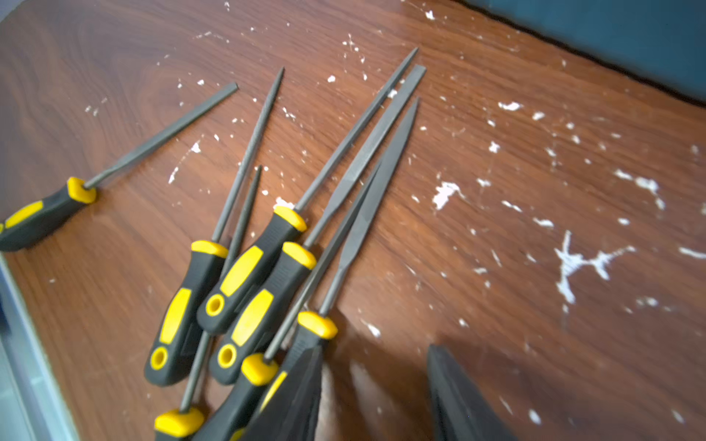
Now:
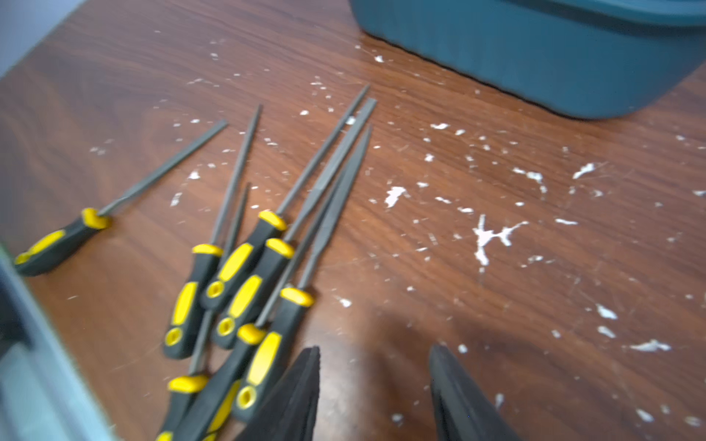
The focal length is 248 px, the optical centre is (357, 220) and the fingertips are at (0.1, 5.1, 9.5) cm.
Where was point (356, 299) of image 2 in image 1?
[389, 327]
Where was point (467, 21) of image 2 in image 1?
out of view
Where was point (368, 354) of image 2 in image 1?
[401, 406]
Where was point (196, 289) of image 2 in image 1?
[191, 300]
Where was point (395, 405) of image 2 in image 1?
out of view
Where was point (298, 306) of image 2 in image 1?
[319, 339]
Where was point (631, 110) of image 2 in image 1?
out of view
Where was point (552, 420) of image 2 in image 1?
out of view
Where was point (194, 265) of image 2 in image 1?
[191, 264]
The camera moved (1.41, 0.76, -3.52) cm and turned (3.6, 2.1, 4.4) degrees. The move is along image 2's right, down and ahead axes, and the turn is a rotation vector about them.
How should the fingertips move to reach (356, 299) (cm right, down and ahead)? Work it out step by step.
Same point in image 1: (389, 327)
Lens distortion: small
With the camera's turn undone = (389, 327) rotated by (-3.6, -2.1, -4.4) degrees = (390, 343)
Shift in y = 343 - 299 = 44 px
Pixels from centre = 343 - 220 = 123 px
Depth = (focal length × move down - pixels from centre × move ahead) / shift = (248 × 0.76 - 123 × (-3.52)) / 44 = (188.48 - (-432.96)) / 44 = 621.44 / 44 = 14.1 cm
Right of the camera ≈ -0.1 cm
Down from the camera ≈ 4.2 cm
Offset = (right, down, depth) - fingertips = (-0.1, 4.2, 14.1) - (0.1, 5.1, 9.5) = (-0.2, -0.9, 4.6) cm
Between the fingers? no
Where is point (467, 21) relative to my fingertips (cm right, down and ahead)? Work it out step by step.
Same point in image 1: out of view, so can't triangulate
Depth ≈ 14.5 cm
Right of the camera ≈ 6.4 cm
Down from the camera ≈ -10.9 cm
Offset = (right, down, depth) - fingertips = (6.4, -10.9, 14.5) - (0.1, 5.1, 9.5) = (6.3, -16.0, 5.0) cm
Between the fingers? no
